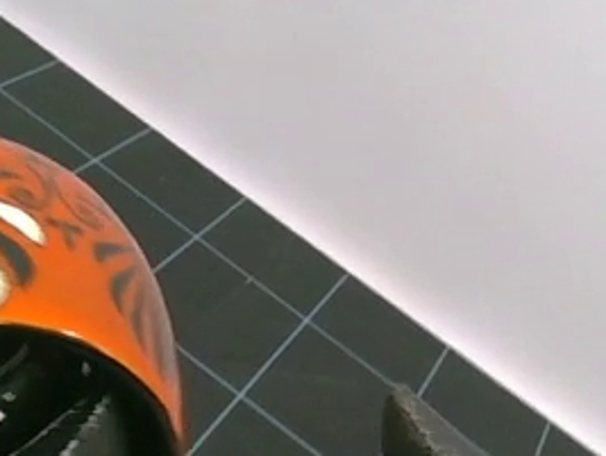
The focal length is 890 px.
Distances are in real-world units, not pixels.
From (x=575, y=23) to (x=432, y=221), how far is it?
0.611 ft

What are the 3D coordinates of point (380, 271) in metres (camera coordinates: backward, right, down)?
(-0.765, 0.066, 0.038)

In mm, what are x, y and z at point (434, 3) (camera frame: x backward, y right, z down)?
(-659, 94, -161)

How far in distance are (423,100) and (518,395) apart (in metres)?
0.258

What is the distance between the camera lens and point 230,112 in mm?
763

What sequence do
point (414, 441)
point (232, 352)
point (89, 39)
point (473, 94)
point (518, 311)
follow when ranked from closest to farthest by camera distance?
point (414, 441) → point (232, 352) → point (473, 94) → point (518, 311) → point (89, 39)

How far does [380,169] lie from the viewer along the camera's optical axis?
72.8 centimetres

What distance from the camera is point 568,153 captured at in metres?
0.662

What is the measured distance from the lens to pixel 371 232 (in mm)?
755

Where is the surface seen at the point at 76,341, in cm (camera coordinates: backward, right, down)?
(-11.7, -3.0, 1.5)

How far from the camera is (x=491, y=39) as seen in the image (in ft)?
2.144

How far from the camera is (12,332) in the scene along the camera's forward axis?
113 mm

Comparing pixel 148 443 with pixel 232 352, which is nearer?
pixel 148 443

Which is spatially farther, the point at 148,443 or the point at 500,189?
the point at 500,189

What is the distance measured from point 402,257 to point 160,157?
0.222 metres

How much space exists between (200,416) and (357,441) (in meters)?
0.118

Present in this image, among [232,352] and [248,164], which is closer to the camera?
[232,352]

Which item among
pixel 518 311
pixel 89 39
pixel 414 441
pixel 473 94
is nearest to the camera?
pixel 414 441

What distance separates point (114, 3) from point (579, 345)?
480mm

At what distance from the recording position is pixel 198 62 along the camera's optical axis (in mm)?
756

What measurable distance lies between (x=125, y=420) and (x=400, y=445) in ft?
0.142

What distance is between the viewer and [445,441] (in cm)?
11.8

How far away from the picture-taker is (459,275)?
2.419 ft
